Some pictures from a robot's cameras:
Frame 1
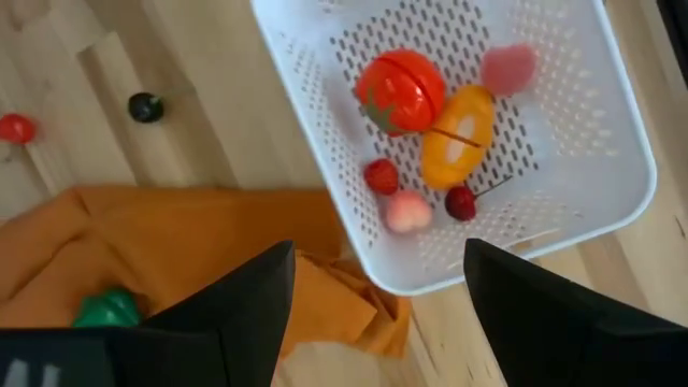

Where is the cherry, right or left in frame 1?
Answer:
right
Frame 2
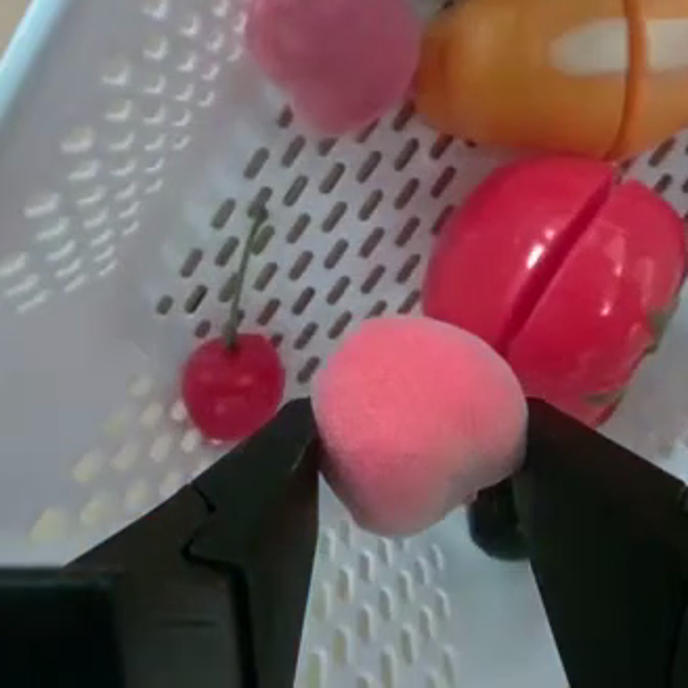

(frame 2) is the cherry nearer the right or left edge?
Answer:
left
